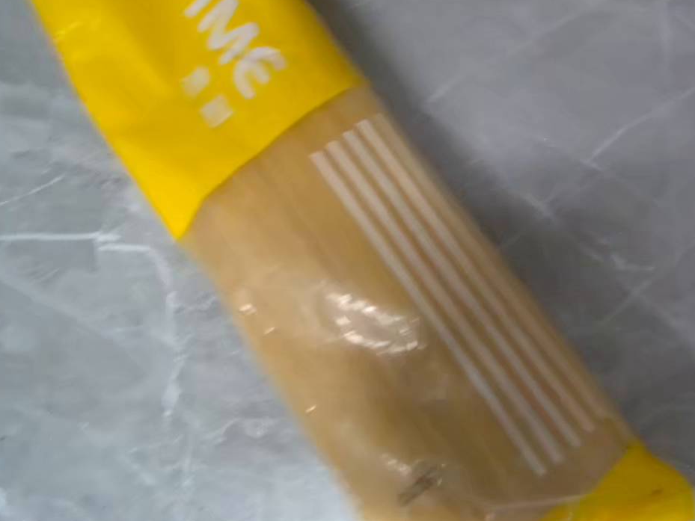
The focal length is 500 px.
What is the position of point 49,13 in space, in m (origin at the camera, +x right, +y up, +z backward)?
(-0.092, 0.073, -0.191)

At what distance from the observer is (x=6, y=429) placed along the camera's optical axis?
21.2cm

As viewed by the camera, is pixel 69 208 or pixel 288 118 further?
pixel 69 208

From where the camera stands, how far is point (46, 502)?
7.98 inches

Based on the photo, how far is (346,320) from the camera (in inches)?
5.91

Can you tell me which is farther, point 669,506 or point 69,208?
point 69,208

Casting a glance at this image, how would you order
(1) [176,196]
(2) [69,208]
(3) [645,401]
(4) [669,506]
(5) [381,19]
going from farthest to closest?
(2) [69,208] → (5) [381,19] → (1) [176,196] → (3) [645,401] → (4) [669,506]

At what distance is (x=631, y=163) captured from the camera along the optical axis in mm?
157

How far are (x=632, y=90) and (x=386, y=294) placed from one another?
10.7 cm

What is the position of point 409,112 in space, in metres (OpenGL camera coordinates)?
(0.024, 0.049, -0.184)

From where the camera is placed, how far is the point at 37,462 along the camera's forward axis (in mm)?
206

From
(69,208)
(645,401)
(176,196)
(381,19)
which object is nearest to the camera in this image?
(645,401)

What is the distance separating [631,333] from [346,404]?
94 millimetres

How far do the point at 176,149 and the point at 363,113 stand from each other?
0.060m

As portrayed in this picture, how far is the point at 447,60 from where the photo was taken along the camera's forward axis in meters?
0.182

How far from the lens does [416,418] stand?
139 millimetres

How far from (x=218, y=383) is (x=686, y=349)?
160 mm

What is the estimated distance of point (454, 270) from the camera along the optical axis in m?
0.143

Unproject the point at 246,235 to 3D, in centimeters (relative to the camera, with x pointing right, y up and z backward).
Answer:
(-2.9, 0.7, -16.4)

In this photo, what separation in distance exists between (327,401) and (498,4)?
141 millimetres

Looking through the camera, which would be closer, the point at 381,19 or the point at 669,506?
the point at 669,506

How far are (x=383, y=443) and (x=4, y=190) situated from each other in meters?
0.181

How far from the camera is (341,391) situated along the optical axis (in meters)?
0.149
